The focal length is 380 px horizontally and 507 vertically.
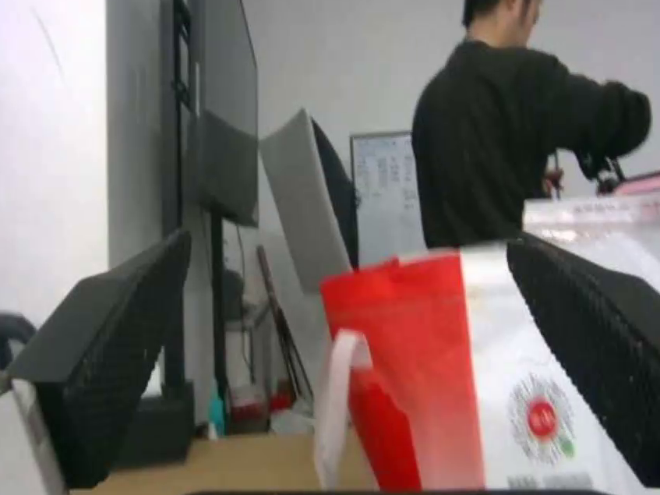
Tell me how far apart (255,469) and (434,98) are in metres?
0.85

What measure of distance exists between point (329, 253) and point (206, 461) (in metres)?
1.07

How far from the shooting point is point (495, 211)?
0.99 m

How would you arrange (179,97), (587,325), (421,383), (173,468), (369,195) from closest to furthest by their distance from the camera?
1. (587,325)
2. (421,383)
3. (173,468)
4. (179,97)
5. (369,195)

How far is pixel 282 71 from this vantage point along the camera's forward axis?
277.6 centimetres

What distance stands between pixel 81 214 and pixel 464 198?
0.92 m

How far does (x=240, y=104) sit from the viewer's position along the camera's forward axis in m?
1.15

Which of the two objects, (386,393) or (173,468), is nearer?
(386,393)

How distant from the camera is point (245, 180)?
1251 millimetres

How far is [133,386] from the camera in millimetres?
91

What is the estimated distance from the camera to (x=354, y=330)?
11.93 inches

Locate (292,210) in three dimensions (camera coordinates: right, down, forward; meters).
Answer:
(-0.176, -0.134, 1.773)

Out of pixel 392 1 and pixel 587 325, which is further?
pixel 392 1

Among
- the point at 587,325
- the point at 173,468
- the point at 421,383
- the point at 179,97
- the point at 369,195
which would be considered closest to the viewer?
the point at 587,325

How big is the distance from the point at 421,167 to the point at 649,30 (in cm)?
254.0

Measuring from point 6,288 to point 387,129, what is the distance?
2.35 meters

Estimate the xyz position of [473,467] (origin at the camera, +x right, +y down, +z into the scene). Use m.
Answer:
(0.092, 0.106, 0.244)

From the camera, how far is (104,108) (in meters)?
0.76

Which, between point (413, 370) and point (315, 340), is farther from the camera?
point (315, 340)

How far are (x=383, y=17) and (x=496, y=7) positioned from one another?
1841mm

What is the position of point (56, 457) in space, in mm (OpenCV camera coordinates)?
(-53, 31, 71)

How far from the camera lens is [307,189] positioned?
1640 mm

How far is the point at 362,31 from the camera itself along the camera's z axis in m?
2.75
